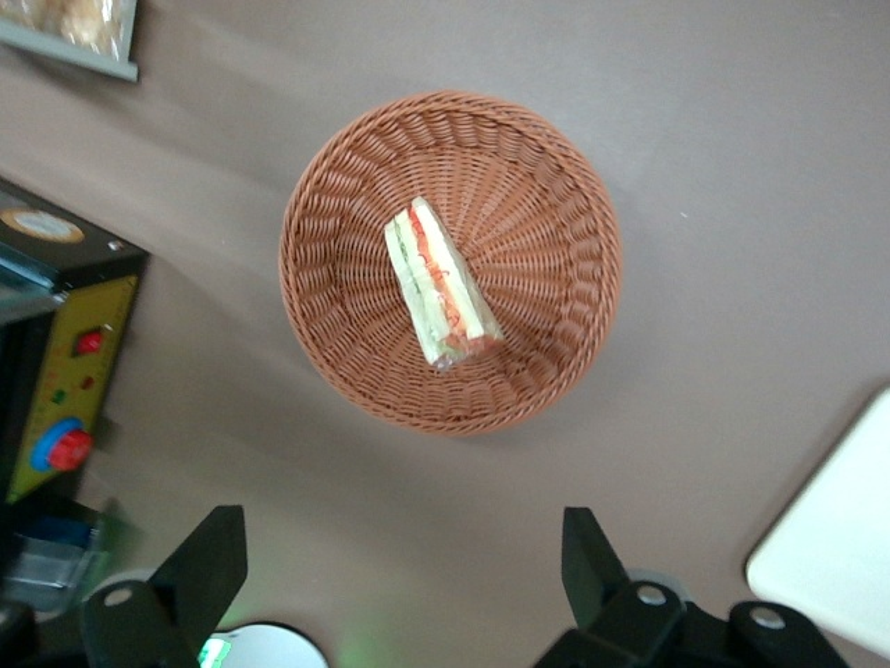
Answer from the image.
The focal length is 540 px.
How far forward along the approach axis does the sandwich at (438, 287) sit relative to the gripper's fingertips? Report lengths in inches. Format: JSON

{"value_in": 10.7}

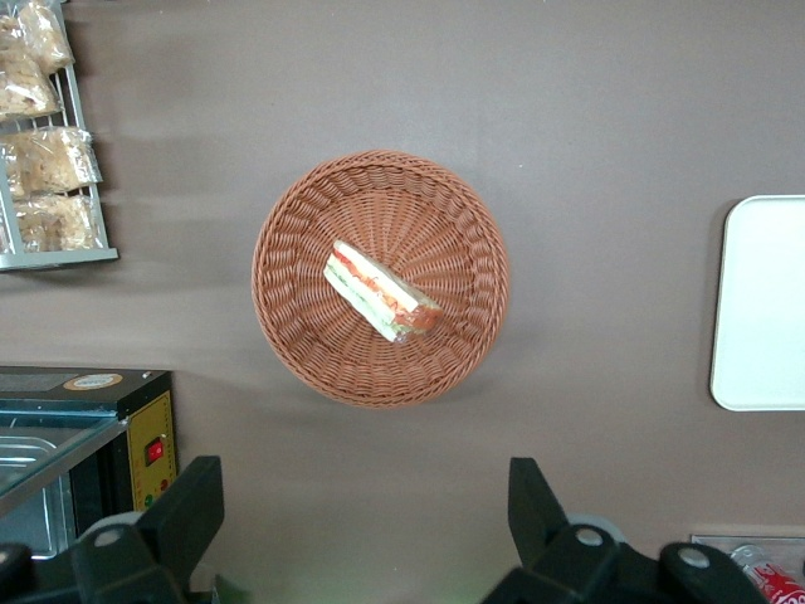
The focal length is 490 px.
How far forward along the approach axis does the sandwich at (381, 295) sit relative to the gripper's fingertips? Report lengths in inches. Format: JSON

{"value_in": 13.8}

